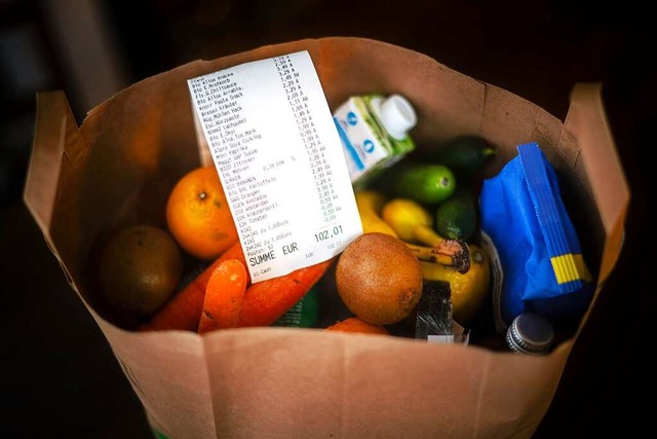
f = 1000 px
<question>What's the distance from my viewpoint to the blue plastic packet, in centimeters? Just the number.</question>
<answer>68.3</answer>
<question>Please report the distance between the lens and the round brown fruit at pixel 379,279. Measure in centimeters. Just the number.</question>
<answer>66.4</answer>
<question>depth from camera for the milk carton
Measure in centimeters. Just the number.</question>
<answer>74.4</answer>
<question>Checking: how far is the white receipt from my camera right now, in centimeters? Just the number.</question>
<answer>69.7</answer>
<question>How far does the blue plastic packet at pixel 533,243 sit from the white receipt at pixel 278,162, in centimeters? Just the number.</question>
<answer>18.4</answer>
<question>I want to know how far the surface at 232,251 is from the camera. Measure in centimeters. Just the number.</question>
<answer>72.8</answer>
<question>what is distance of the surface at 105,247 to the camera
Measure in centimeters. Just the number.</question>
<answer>73.0</answer>
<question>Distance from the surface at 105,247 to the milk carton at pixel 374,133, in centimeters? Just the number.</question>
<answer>21.5</answer>
